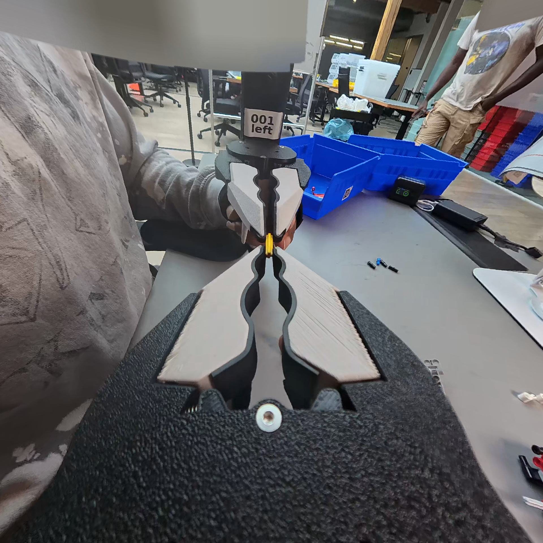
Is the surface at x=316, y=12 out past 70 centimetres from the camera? yes
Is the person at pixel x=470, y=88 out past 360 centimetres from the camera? no
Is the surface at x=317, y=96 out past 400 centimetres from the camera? yes
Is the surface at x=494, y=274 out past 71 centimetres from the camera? no
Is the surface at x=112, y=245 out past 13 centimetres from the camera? yes
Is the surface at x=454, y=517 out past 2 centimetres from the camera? yes
